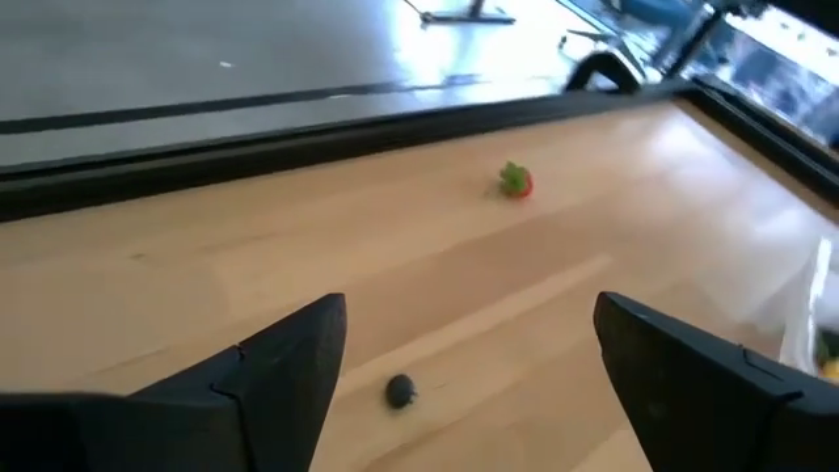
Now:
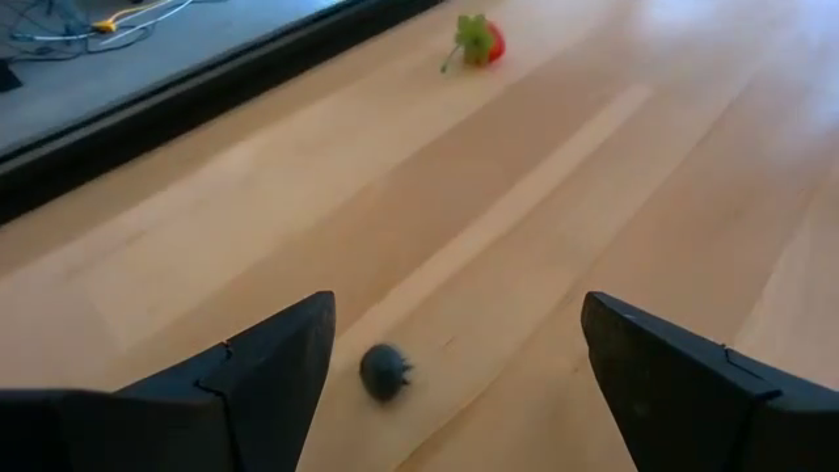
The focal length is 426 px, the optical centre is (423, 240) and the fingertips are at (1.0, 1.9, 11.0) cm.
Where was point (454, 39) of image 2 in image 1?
[499, 173]
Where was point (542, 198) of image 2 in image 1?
[525, 311]
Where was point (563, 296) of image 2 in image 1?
[522, 378]
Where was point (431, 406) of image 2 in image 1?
[421, 422]
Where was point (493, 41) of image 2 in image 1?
[526, 186]
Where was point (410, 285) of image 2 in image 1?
[428, 341]
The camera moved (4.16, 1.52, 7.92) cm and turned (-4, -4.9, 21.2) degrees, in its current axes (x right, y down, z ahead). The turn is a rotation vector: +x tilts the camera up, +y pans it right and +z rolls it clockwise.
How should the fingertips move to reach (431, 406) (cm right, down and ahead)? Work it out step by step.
In image 1: (421, 422)
Lens distortion: small
Without the rotation = (421, 422) rotated by (4, 4.9, -21.2) degrees = (516, 372)
Disparity in x = 516 − 431 = 85 px
Pixels from centre = 516 − 423 = 93 px
Depth = (focal length × move right − pixels from centre × move ahead) / disparity = (426 × 4.16 − 93 × 7.92) / 85 = (1772.16 − 736.56) / 85 = 1035.6 / 85 = 12.2 cm
Right of the camera = (x − centre x) × depth / focal length = (431 − 423) × 12.2 / 426 = 0.2 cm
Down from the camera = (y − centre y) × depth / focal length = (406 − 240) × 12.2 / 426 = 4.8 cm
From the fingertips = (right, down, depth) − fingertips = (0.2, 4.8, 12.2) − (1.0, 1.9, 11.0) = (-0.8, 2.9, 1.2) cm
Between the fingers? no
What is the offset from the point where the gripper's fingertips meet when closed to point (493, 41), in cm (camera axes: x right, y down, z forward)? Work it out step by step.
In image 1: (526, 186)
Lens distortion: small
Without the rotation = (526, 186) rotated by (4, 4.9, -21.2) degrees = (533, 113)
Disparity in y = 113 − 41 = 72 px
Pixels from centre = 113 − 240 = -127 px
Depth = (focal length × move down − pixels from centre × move ahead) / disparity = (426 × 1.52 − (-127) × 7.92) / 72 = (647.52 − (-1005.84)) / 72 = 1653.36 / 72 = 23.0 cm
Right of the camera = (x − centre x) × depth / focal length = (493 − 423) × 23.0 / 426 = 3.8 cm
Down from the camera = (y − centre y) × depth / focal length = (41 − 240) × 23.0 / 426 = -10.7 cm
From the fingertips = (right, down, depth) − fingertips = (3.8, -10.7, 23.0) − (1.0, 1.9, 11.0) = (2.8, -12.6, 12.0) cm
Between the fingers? no
